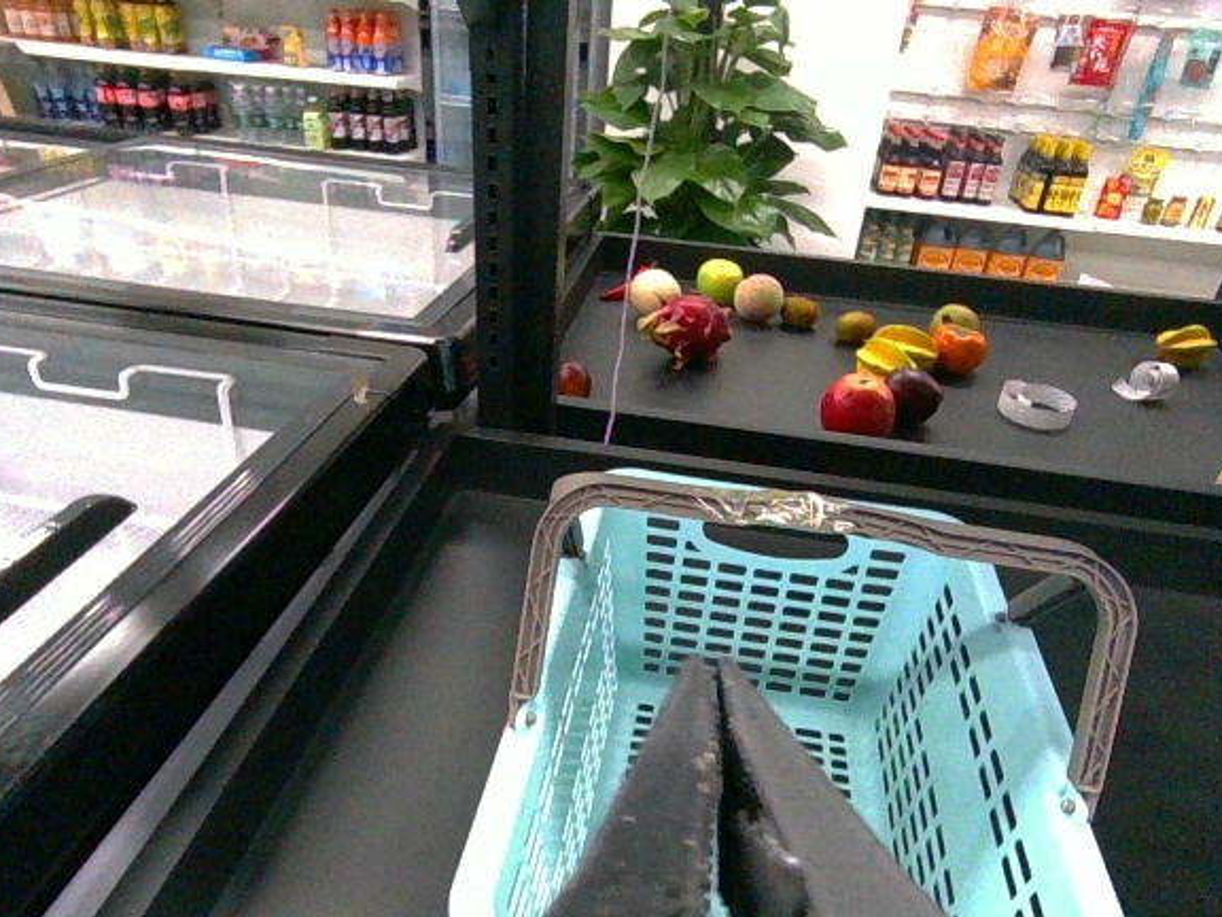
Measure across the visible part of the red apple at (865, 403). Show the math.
Actual size: about 9.2 cm
Edges: (822, 399), (893, 407)
Size in pixels = sqrt((893 - 822)^2 + (407 - 399)^2) = 71 px
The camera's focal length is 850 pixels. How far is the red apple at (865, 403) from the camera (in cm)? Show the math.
Distance from the camera = focal length * actual size / size in pixels = 850 * 9.2 / 71 = 110.1 cm
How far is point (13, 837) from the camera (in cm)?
41.0
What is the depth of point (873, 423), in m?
1.103
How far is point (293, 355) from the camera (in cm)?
89.1
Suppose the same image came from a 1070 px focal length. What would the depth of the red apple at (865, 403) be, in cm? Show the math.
Distance from the camera = focal length * actual size / size in pixels = 1070 * 9.2 / 71 = 138.6 cm
